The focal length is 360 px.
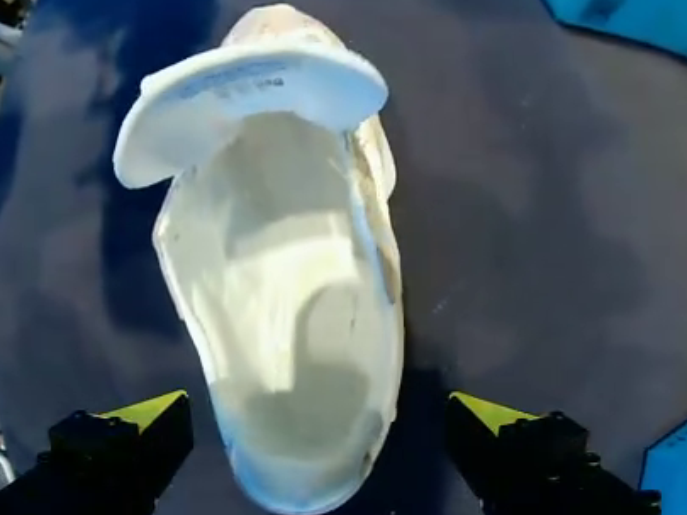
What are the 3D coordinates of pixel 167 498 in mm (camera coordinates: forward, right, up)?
(209, -136, -191)

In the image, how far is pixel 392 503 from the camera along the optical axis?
208mm

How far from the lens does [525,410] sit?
21.3 cm

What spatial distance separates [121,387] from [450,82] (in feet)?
1.12

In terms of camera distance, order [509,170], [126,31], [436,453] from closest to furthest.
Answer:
[436,453] < [509,170] < [126,31]

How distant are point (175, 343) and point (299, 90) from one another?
0.20 meters

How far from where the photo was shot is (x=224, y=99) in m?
0.08

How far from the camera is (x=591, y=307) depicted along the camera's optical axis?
220 mm

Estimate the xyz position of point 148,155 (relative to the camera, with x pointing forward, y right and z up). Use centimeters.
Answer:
(8.8, -5.5, 3.0)

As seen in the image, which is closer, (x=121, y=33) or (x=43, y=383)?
(x=43, y=383)

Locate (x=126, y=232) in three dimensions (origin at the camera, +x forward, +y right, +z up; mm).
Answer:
(234, -163, 20)

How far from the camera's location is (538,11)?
0.824 feet

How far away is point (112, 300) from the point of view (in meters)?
0.23

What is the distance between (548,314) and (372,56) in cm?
23.1

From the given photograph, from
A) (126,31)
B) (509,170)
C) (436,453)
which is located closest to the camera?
(436,453)

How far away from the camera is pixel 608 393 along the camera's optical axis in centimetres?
21.1

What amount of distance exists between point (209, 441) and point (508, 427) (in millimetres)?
215

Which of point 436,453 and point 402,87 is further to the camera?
point 402,87

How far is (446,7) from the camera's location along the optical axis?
0.825 feet

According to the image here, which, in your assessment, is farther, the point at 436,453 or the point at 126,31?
the point at 126,31

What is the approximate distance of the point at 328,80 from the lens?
77 mm

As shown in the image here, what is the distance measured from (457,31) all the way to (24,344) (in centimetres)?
47.8

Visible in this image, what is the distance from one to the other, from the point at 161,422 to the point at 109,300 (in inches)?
7.60
